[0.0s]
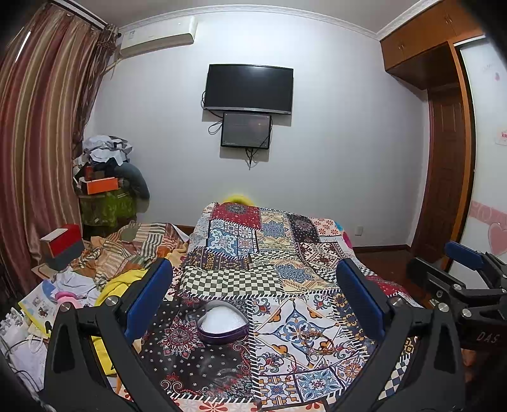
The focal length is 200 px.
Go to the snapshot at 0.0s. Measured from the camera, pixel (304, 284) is 1.6 feet away.
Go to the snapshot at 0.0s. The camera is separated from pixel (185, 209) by 5.6 feet.
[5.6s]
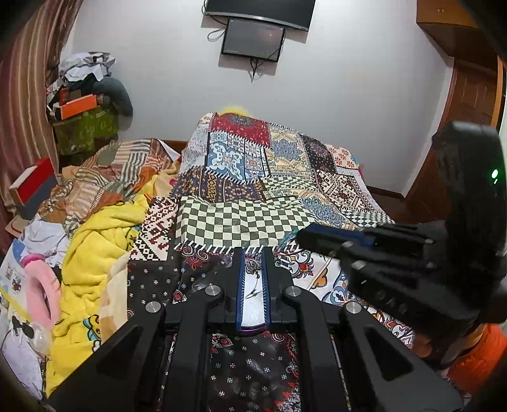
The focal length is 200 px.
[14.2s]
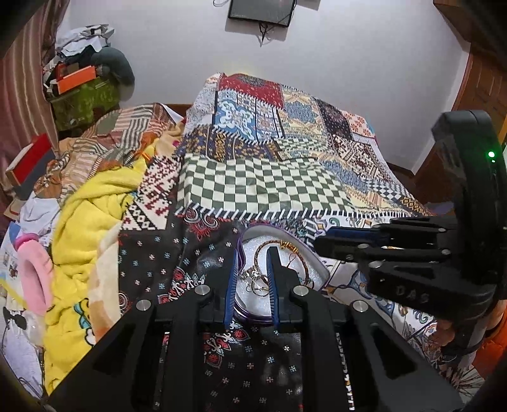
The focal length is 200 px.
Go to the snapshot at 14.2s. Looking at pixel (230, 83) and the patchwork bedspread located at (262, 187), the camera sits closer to the patchwork bedspread located at (262, 187).
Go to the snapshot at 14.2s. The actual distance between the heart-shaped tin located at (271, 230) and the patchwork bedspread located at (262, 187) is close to 0.3 feet.
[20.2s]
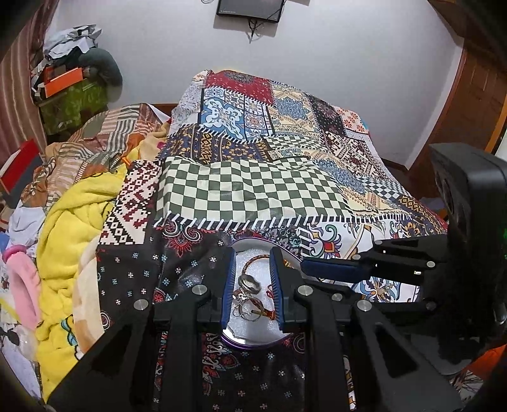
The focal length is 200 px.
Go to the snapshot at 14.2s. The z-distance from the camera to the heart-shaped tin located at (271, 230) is 0.7 feet.
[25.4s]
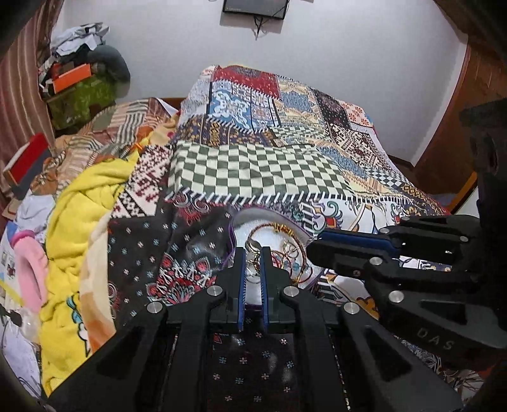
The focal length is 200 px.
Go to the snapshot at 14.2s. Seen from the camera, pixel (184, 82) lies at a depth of 3.8 feet.
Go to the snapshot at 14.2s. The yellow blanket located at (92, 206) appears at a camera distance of 0.8 feet.
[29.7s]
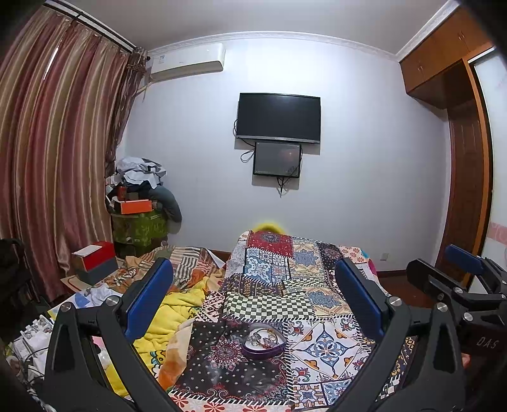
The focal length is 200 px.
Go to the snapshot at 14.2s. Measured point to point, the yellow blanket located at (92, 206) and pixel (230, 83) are 1.8 feet apart.
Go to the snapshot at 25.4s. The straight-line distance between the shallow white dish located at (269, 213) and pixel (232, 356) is 0.5 feet.
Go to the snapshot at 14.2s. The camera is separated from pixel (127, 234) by 0.6 feet.
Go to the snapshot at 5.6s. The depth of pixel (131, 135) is 4.5 feet.
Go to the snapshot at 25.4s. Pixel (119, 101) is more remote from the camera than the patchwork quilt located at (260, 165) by 3.0 feet.
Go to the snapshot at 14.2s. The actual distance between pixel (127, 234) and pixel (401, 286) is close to 0.8 feet.
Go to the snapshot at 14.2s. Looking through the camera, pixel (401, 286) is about 0.2 feet away.
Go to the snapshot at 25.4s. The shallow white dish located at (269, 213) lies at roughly 0.6 feet from the camera.
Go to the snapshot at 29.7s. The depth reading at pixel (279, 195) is 5.6 feet.
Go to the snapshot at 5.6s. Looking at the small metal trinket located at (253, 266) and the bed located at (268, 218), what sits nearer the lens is the small metal trinket.
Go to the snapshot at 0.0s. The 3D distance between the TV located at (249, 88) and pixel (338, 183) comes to 3.7 feet.
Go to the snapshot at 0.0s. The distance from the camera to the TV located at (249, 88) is 4.6 feet.
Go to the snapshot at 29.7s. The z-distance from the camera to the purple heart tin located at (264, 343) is 1.2 feet.
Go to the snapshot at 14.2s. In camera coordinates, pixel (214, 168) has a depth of 0.9 feet.
